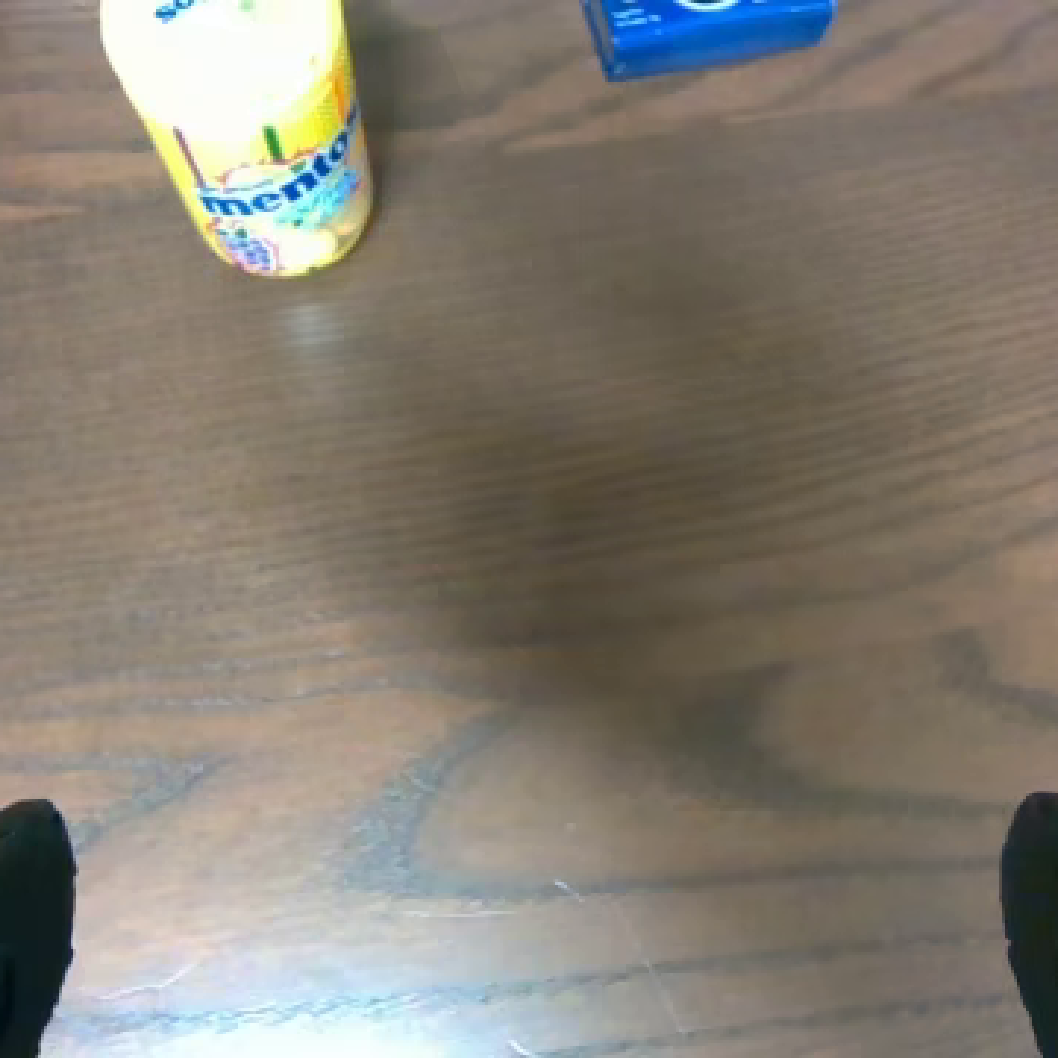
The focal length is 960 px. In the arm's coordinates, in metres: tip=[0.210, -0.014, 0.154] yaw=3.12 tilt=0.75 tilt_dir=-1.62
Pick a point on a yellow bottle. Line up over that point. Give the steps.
Yellow bottle: at (248, 133)
Where the gripper would land: (510, 854)
Error right in the image: about -0.066 m
Error up in the image: about 0.166 m
Image right, in the arm's axes = (cos(yaw), sin(yaw)) = (cos(3.12), sin(3.12)) = (-1.000, 0.022)
Image up, in the arm's axes = (-sin(yaw), cos(yaw)) = (-0.022, -1.000)
Move = error right * image right + error up * image up = -0.066 * (-1.000, 0.022) + 0.166 * (-0.022, -1.000) = (0.062, -0.167) m
New position = tip + move = (0.210, -0.014) + (0.062, -0.167) = (0.272, -0.181) m
Length of the move = sqrt(0.062^2 + (-0.167)^2) = 0.178 m
Lined up before the move (within 0.02 m)? 0.178 >= 0.02, so no
